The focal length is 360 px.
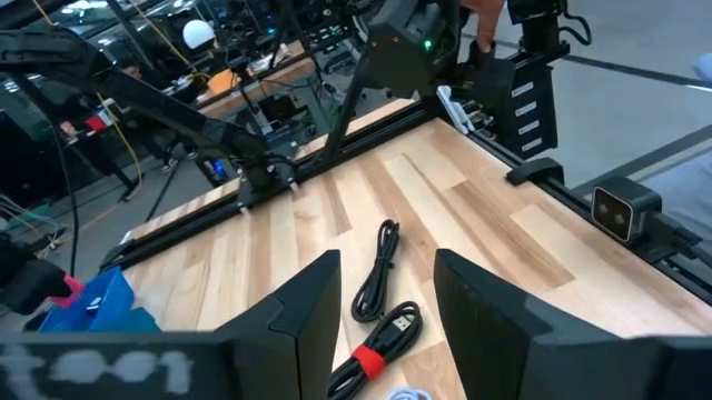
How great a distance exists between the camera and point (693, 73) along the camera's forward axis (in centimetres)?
183.7

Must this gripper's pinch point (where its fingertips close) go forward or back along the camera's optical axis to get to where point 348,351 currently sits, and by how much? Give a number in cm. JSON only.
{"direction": "forward", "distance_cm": 24.8}

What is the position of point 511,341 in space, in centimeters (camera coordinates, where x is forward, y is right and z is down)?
(6.4, 2.7, 2.5)

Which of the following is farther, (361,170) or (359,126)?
(359,126)

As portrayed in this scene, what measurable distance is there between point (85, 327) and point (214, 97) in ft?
5.16

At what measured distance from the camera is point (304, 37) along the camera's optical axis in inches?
75.11

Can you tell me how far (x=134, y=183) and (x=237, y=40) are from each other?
2.62 meters

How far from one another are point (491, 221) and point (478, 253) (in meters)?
0.05

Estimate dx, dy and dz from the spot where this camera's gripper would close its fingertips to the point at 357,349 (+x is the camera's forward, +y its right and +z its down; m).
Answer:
(0.217, -0.011, 0.113)

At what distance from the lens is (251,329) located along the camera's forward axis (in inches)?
2.40

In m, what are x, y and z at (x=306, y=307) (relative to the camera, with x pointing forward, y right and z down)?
(0.069, -0.010, 0.020)

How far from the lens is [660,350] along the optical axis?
0.119ft

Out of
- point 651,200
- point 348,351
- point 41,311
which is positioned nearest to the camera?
point 651,200

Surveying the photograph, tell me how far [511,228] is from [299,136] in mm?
2633

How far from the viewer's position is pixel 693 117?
1592 mm

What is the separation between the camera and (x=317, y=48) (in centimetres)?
190.2

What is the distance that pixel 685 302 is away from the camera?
0.889 feet

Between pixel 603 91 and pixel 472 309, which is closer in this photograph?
pixel 472 309

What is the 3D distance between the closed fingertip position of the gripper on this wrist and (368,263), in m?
0.34

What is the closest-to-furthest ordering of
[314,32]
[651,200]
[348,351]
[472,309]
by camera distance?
[472,309]
[651,200]
[348,351]
[314,32]

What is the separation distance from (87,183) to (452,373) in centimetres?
545.7

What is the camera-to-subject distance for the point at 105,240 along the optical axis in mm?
3165

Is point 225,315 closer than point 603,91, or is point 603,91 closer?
point 225,315

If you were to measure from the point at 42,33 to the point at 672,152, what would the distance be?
1.98 metres

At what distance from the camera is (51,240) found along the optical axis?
3649 millimetres

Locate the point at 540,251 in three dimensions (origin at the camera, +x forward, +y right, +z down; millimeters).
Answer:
(361, 183, 48)

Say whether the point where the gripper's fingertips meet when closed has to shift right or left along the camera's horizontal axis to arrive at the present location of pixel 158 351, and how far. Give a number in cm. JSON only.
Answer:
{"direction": "left", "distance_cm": 3.0}
